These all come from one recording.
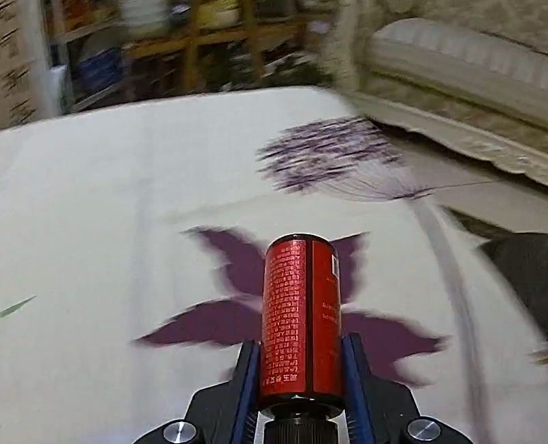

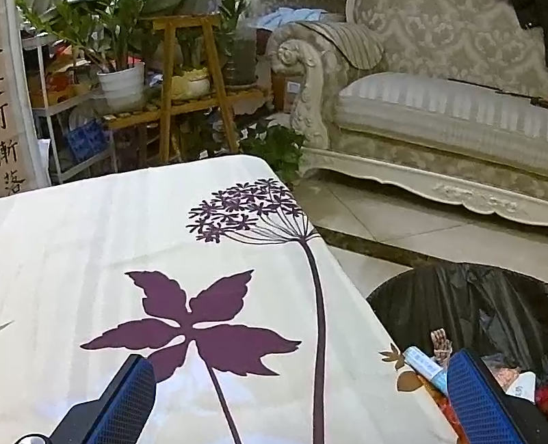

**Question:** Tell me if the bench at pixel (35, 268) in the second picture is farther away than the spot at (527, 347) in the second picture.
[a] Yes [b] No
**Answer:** b

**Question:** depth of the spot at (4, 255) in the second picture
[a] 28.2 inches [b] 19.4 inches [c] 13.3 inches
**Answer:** c

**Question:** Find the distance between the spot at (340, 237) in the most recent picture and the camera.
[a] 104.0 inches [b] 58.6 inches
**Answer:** b

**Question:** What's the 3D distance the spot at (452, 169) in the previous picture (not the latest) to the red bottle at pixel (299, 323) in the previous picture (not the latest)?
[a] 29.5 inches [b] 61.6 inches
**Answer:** b

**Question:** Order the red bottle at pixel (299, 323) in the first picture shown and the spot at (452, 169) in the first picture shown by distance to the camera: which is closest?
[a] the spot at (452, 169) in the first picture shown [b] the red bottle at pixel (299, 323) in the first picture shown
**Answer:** b

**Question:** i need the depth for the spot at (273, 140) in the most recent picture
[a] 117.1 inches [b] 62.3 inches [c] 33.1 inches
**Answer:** b

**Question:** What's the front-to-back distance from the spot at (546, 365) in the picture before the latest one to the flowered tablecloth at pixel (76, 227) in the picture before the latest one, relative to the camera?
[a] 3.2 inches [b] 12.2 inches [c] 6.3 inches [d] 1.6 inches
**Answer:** a

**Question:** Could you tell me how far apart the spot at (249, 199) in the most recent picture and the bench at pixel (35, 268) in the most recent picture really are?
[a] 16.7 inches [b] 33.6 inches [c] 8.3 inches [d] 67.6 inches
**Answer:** c

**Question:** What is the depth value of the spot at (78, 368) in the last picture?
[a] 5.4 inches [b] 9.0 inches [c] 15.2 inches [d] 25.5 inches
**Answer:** b

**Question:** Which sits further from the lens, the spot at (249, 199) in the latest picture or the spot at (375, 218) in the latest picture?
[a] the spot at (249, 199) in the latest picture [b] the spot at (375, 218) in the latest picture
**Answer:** b

